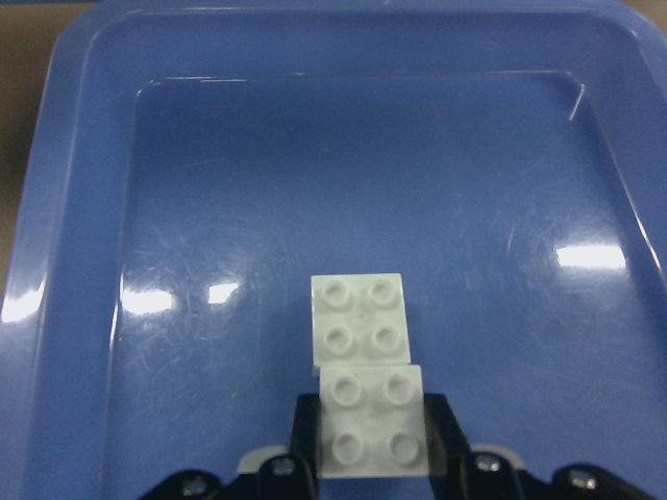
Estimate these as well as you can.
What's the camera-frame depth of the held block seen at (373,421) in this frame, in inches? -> 5.8 in
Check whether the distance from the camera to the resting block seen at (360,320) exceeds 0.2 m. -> no
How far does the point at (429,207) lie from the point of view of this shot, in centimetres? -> 20.8 cm
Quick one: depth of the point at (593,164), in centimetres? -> 22.3 cm
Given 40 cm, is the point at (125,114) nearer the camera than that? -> yes
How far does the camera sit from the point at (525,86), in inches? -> 9.5 in
